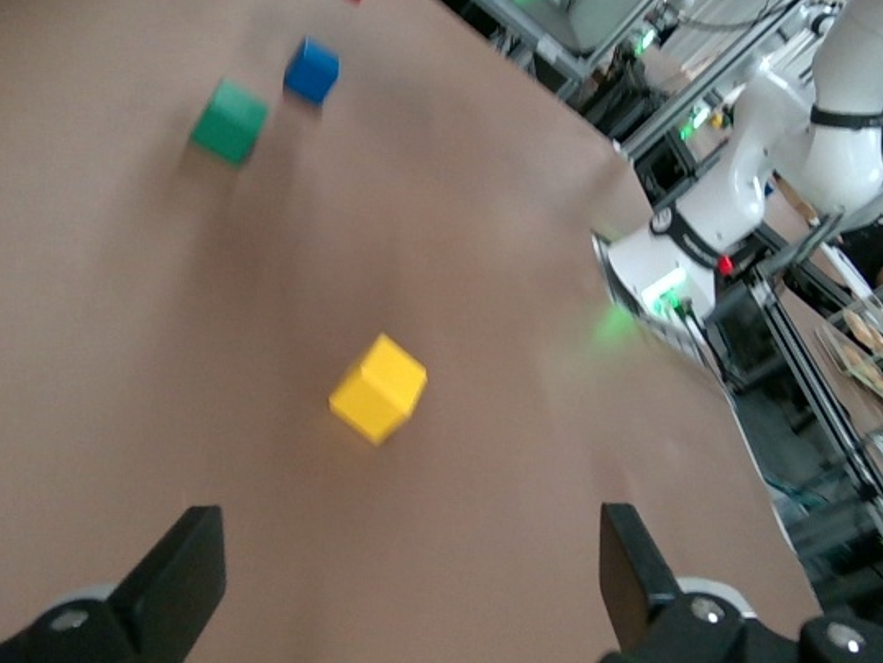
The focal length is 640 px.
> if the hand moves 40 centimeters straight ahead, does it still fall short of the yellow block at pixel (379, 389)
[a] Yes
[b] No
[b] No
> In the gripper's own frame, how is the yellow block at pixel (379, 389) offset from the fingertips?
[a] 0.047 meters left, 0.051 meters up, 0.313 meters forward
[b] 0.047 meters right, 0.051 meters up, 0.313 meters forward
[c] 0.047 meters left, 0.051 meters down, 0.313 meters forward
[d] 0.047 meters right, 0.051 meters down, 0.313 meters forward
[c] 0.047 meters left, 0.051 meters down, 0.313 meters forward
